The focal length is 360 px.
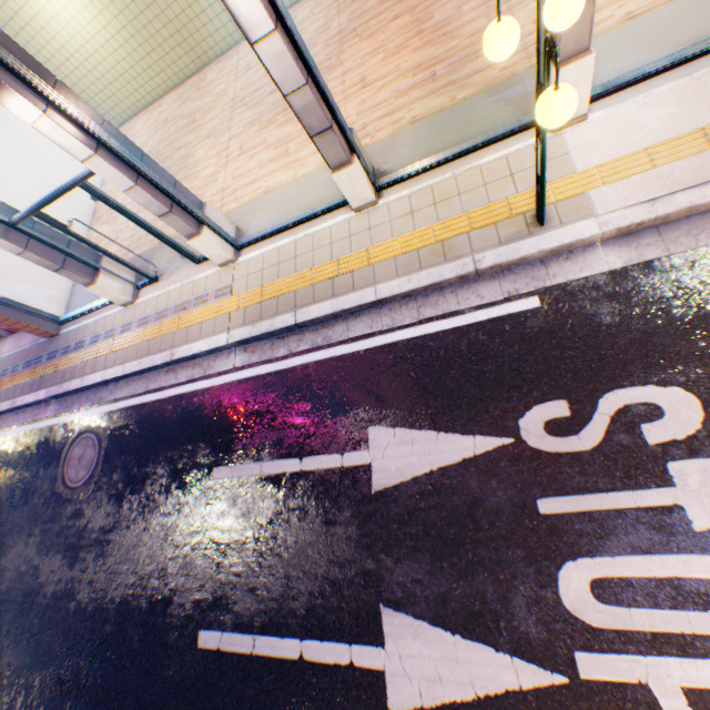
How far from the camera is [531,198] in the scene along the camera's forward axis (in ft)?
14.8

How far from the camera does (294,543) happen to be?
4.64m

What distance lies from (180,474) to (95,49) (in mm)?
11757

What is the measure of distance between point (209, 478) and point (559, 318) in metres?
5.45

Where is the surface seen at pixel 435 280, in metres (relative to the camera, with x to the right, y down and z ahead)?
(1.08, -1.00, 4.75)

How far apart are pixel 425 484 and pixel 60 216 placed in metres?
11.5

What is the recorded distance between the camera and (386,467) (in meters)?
4.43

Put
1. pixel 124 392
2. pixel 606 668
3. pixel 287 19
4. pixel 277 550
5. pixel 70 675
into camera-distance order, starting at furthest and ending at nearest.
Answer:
pixel 124 392, pixel 70 675, pixel 277 550, pixel 287 19, pixel 606 668

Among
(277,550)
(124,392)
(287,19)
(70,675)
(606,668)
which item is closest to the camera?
(606,668)

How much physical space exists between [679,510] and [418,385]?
270cm

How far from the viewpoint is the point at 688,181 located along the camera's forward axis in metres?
3.80

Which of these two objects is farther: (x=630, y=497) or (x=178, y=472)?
(x=178, y=472)

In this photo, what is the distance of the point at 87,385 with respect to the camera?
7.62 metres

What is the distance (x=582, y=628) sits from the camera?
3.19 metres

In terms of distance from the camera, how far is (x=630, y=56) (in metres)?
4.57

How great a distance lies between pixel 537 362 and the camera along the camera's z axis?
13.3 ft

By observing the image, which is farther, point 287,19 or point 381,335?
point 381,335

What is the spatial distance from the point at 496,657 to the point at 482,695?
1.17ft

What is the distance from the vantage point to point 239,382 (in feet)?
19.7

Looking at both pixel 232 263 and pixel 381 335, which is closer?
pixel 381 335

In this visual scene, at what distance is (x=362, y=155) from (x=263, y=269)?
97.6 inches

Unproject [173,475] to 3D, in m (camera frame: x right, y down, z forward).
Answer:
(-3.04, 2.02, 5.96)

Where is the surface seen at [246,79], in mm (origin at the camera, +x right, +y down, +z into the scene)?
(-2737, -6977, 8984)
